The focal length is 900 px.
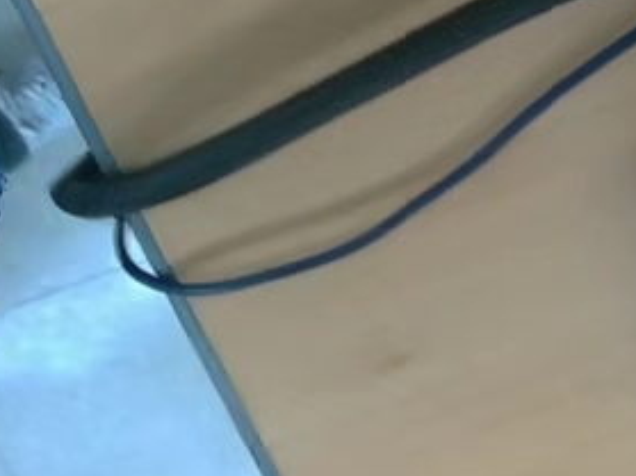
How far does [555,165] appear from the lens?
33.7cm

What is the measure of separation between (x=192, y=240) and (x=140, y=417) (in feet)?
3.217

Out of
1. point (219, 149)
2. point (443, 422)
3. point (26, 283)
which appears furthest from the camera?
point (26, 283)

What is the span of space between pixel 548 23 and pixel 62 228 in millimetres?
933

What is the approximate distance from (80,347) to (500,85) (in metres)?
1.003

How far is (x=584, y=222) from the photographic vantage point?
0.348 meters

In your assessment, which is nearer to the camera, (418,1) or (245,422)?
(418,1)

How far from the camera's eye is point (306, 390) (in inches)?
15.09

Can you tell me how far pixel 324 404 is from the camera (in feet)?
1.266

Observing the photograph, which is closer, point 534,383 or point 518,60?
point 518,60

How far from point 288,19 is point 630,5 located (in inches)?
4.68

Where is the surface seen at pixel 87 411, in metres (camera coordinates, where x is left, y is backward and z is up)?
(0.324, -1.275, -0.242)

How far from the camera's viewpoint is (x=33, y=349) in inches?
48.36

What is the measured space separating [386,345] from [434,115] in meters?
0.099

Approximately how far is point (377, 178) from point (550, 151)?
0.211 feet

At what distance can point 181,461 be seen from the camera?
131.7 cm

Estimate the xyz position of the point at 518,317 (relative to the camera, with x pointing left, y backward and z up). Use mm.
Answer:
(-79, -367, -31)

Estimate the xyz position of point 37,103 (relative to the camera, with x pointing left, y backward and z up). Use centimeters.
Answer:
(31.4, -97.8, 15.0)

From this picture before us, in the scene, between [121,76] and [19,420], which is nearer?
[121,76]

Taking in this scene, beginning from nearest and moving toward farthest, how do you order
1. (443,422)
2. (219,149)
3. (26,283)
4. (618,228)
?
(219,149)
(618,228)
(443,422)
(26,283)

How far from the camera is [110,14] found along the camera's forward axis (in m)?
0.311

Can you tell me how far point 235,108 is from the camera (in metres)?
0.326

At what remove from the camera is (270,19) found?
0.312 meters
